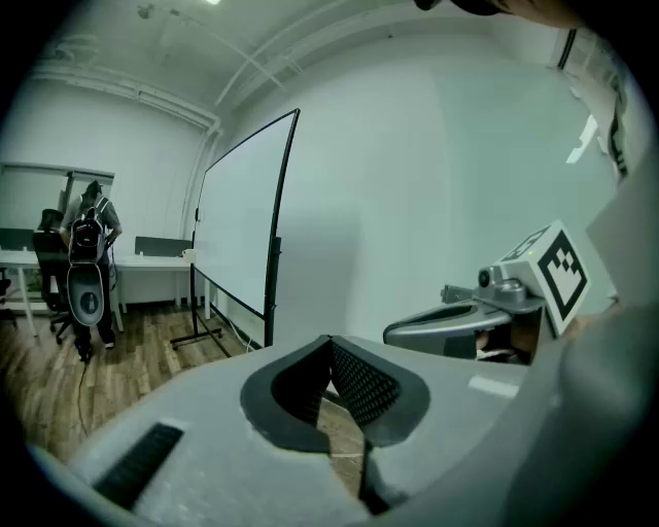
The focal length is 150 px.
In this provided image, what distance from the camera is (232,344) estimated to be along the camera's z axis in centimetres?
140.2

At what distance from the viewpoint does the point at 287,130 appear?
20.64 inches

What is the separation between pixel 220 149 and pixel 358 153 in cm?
255.6

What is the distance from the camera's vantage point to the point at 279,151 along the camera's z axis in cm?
53.9

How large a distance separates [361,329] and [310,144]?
142.7 cm

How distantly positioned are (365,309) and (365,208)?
0.591 m

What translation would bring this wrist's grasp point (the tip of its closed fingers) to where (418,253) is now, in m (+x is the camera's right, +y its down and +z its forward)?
(0.446, -0.094, 0.624)

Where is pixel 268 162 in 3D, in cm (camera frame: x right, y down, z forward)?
(-26.5, -42.7, 57.4)

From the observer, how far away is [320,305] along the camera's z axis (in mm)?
1018

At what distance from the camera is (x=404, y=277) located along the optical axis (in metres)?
0.769

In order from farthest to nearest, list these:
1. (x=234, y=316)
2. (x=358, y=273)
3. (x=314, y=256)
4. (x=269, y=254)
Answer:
1. (x=234, y=316)
2. (x=314, y=256)
3. (x=358, y=273)
4. (x=269, y=254)

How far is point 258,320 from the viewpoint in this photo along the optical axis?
54.20 inches

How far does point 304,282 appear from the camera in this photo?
108.8 cm

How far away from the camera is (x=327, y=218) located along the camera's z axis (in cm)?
99.6

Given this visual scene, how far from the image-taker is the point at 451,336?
97mm

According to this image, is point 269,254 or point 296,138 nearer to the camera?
point 269,254

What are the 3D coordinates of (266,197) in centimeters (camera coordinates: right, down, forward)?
(-25.4, -25.7, 56.6)

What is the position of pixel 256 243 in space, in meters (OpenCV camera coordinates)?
(-0.294, -0.073, 0.589)

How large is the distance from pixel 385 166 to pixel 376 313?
864mm

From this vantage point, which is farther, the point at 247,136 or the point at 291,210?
the point at 247,136

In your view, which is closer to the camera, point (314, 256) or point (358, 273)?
point (358, 273)

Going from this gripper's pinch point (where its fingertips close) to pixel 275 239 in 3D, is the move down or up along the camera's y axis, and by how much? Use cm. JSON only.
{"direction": "up", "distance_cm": 13.2}

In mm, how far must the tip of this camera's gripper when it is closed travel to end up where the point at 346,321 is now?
880

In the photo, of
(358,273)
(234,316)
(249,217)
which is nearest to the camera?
(249,217)

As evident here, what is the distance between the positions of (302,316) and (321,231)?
0.632 m

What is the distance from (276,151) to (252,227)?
338mm

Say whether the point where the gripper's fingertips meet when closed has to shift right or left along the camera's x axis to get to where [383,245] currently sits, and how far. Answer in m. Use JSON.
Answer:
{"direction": "right", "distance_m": 0.285}
